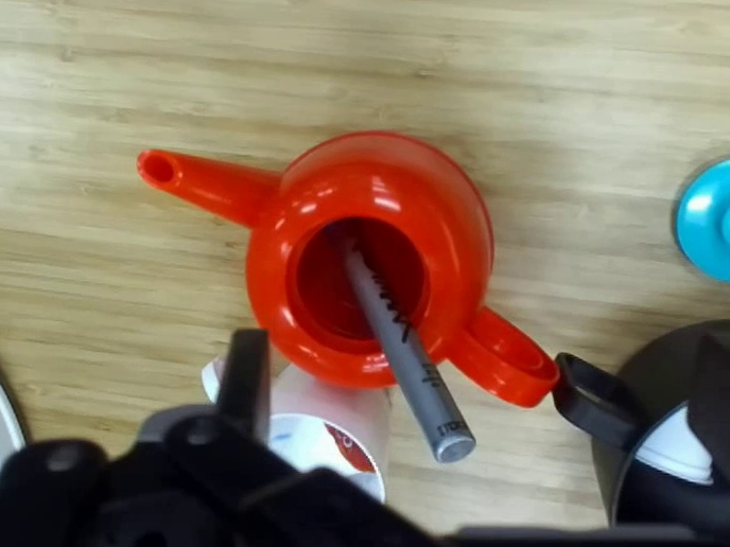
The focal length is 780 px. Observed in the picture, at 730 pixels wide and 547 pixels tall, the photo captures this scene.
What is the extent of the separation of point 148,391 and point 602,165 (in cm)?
26.3

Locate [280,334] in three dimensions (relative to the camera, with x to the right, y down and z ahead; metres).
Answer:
(-0.034, 0.025, 0.312)

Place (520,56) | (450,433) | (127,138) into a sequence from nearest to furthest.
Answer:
(450,433)
(520,56)
(127,138)

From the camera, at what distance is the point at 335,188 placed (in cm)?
29.6

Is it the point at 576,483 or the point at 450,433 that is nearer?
the point at 450,433

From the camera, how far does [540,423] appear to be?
0.40 metres

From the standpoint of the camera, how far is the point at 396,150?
0.32m

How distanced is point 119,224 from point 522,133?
207mm

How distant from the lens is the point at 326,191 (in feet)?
0.97

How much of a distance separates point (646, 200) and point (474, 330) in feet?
0.36

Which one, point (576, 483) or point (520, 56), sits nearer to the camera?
point (520, 56)

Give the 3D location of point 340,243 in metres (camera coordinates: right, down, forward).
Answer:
(-0.011, -0.013, 0.327)

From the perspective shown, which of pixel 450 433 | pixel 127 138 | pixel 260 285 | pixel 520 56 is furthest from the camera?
pixel 127 138

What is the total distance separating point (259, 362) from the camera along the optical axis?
0.14 metres

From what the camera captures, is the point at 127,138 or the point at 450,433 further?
the point at 127,138

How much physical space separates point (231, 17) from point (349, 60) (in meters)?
0.06

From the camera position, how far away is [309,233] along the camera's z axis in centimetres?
30.2

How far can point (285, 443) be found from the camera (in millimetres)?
357

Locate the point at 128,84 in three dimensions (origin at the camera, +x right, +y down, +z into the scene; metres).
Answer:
(-0.117, -0.094, 0.380)

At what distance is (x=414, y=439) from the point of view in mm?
411

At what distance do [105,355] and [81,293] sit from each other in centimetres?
3.7

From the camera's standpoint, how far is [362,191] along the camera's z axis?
0.964ft

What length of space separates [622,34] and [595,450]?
0.19 metres
